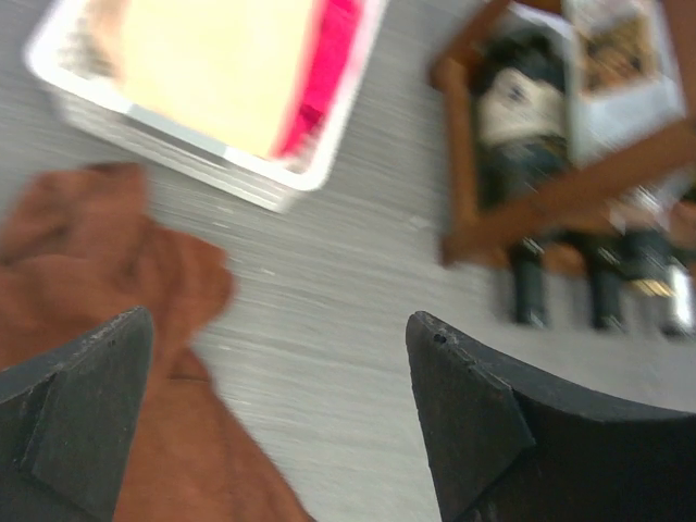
If this photo were rotated a quarter turn anticlockwise, which part would the bottle at x=518, y=89 end up in, top or bottom? top
When the gripper slides sideways to push the bottle at x=518, y=89, which side of the gripper leads, left or right, from the camera's view? right
